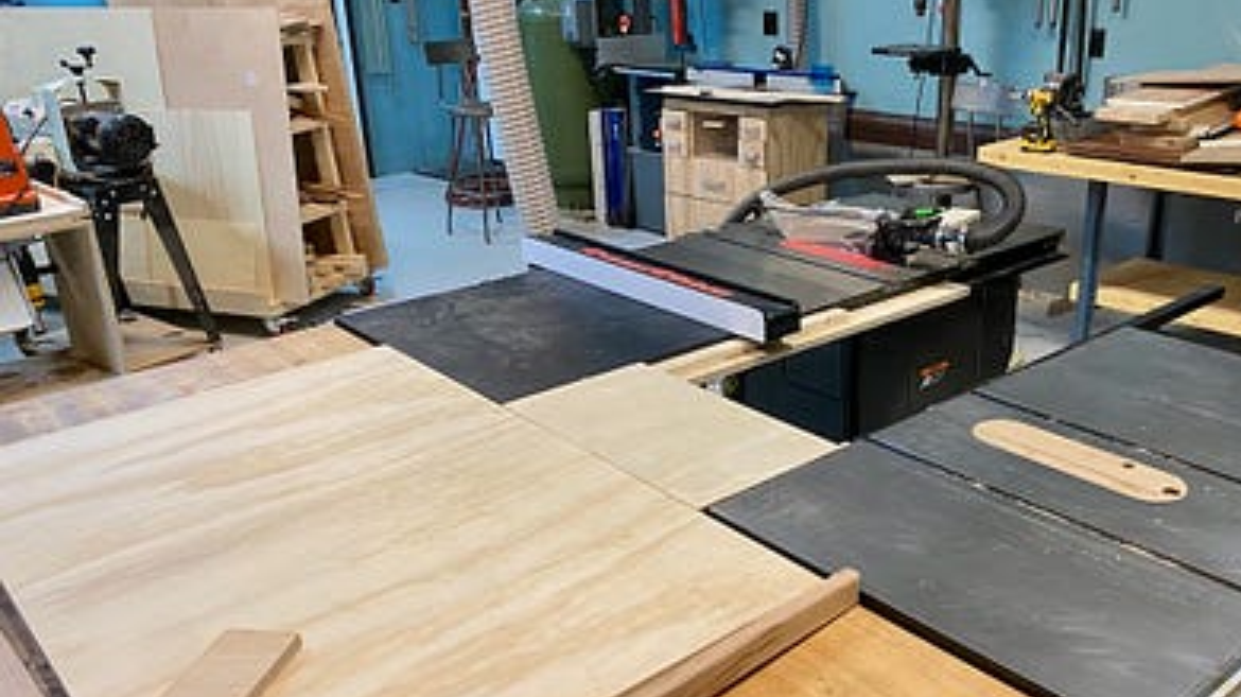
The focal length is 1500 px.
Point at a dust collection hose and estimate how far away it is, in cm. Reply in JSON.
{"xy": [968, 170], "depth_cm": 407.9}
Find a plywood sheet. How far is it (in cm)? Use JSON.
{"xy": [673, 434], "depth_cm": 296.5}
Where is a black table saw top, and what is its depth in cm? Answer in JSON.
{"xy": [832, 272], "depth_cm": 368.7}
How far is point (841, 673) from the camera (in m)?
2.43
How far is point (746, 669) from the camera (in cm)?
242.6
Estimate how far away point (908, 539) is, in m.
2.66
